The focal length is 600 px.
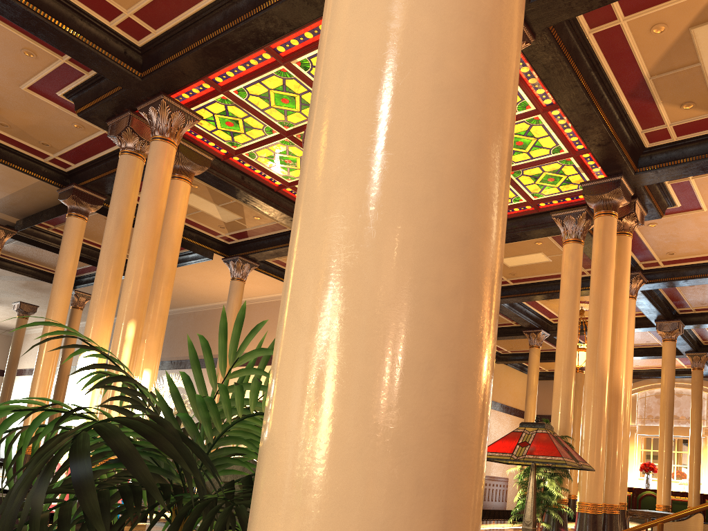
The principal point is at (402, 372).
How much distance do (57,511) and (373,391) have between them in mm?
1421

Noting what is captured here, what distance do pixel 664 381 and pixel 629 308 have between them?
13.6ft

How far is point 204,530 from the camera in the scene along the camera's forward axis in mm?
991

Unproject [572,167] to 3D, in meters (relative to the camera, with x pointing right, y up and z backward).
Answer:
(2.72, 3.31, -9.71)

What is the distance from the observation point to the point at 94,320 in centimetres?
849

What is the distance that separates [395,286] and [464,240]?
13cm

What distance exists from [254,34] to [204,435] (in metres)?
7.00

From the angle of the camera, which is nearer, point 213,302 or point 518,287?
point 518,287

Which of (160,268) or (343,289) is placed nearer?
(343,289)

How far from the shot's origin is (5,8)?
22.7 feet

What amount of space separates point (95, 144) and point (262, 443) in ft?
38.2

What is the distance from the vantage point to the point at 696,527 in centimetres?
1123

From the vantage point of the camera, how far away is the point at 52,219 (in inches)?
561

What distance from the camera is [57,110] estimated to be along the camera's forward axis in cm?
952

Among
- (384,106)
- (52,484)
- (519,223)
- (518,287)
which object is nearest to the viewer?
(384,106)

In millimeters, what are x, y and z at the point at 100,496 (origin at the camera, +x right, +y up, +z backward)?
(-558, -232, -1123)

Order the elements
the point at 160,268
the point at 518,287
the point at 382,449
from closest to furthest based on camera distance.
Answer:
the point at 382,449 → the point at 160,268 → the point at 518,287

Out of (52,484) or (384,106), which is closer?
(384,106)

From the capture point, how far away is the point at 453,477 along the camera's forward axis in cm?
81

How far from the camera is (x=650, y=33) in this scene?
22.2ft

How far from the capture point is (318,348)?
0.81 metres

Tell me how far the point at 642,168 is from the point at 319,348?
9.59 meters

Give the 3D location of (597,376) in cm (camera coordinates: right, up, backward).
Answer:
(292, -6, -896)
